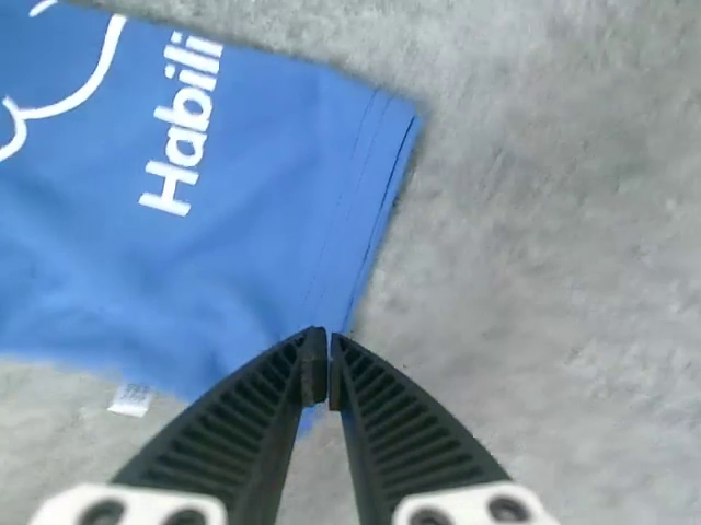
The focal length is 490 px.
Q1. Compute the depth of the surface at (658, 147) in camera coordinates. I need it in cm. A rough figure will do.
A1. It's roughly 22 centimeters from the lens.

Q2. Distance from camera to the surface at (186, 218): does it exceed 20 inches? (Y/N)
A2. N

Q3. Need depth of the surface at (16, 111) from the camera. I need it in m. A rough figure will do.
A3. It's roughly 0.19 meters from the lens.

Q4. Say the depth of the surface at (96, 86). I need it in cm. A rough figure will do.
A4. Approximately 19 centimeters.

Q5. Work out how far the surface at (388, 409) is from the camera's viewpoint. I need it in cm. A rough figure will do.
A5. 10 centimeters from the camera.

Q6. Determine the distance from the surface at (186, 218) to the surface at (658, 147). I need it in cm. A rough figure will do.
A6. The distance is about 21 centimeters.

